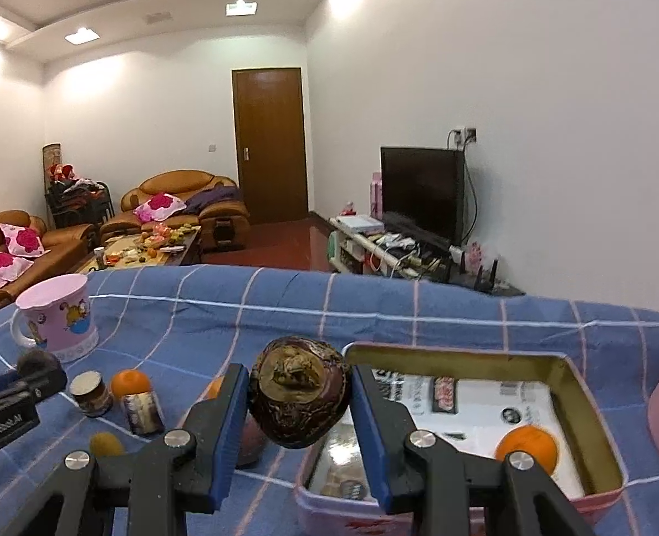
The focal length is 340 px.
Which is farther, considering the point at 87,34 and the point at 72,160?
the point at 72,160

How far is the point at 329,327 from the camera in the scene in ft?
1.069

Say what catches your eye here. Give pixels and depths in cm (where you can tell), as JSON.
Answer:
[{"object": "pink mug", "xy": [57, 317], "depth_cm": 28.6}, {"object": "small brown-green fruit", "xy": [107, 443], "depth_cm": 18.4}, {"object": "orange", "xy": [528, 449]}, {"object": "pink tin box", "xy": [592, 403]}, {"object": "dark purple fruit", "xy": [299, 395], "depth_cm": 10.2}]

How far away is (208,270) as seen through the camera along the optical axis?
0.401 m

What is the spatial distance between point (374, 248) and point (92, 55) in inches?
174.59

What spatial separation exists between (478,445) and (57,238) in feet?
11.905

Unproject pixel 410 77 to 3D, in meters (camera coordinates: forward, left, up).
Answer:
(1.878, -0.536, 1.202)

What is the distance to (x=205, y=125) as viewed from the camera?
381.3 cm

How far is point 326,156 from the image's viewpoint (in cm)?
378.7

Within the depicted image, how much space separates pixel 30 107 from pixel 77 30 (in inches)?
46.94

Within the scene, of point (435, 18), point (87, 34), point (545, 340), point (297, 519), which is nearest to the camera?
point (297, 519)

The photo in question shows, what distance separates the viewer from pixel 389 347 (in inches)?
10.70

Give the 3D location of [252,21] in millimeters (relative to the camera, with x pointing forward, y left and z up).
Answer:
(3522, 903, 3236)

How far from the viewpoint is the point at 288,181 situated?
4.394 meters

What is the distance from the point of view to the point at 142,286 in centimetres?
40.3

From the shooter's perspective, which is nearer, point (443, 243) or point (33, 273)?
point (443, 243)

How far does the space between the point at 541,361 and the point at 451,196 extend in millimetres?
1370

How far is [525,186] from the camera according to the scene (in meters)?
1.212
